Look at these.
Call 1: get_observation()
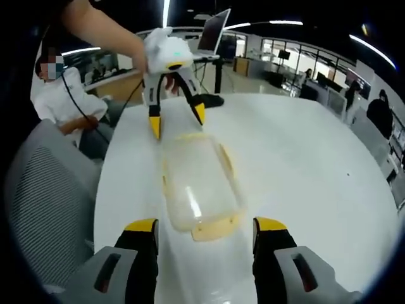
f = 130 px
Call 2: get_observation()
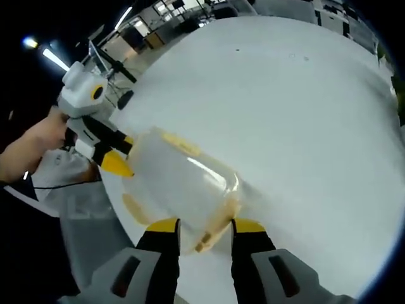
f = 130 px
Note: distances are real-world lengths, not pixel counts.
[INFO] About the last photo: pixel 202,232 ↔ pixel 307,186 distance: 16.6 cm
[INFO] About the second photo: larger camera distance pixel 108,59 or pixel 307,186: pixel 108,59
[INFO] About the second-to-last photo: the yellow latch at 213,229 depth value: 15.6 cm
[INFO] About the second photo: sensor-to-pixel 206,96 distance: 27.9 cm
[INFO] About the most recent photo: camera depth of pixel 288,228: 13.4 cm
